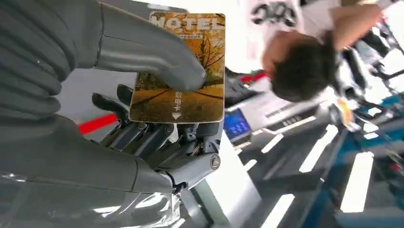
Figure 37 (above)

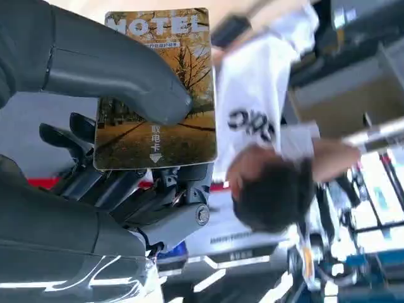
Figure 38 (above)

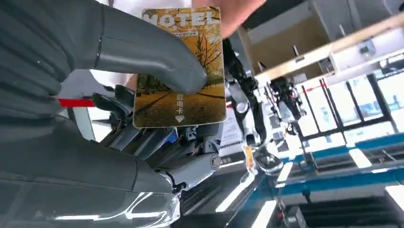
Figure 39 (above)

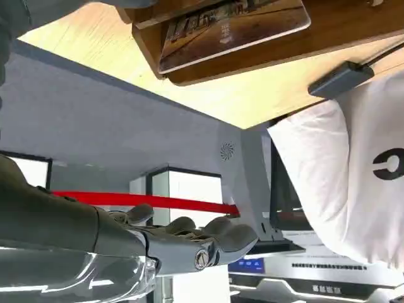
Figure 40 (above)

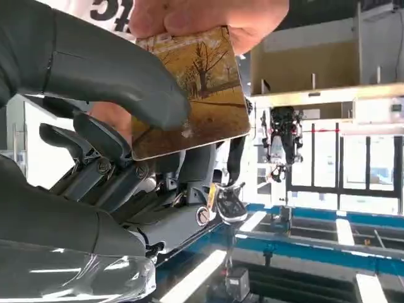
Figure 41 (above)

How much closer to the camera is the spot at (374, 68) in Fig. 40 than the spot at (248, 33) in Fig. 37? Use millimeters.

256

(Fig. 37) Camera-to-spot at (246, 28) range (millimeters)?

657

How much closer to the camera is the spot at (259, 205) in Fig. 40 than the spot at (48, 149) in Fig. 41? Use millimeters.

1766

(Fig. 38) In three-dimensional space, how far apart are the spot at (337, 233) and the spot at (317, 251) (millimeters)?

198

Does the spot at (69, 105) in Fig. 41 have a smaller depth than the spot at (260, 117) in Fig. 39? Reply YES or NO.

YES

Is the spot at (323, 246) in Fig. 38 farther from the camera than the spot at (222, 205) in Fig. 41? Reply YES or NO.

NO

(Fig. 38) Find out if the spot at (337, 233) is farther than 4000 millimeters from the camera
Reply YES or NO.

NO

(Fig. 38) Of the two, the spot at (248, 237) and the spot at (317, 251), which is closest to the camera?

spot at (317, 251)

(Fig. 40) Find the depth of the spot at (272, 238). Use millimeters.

1270

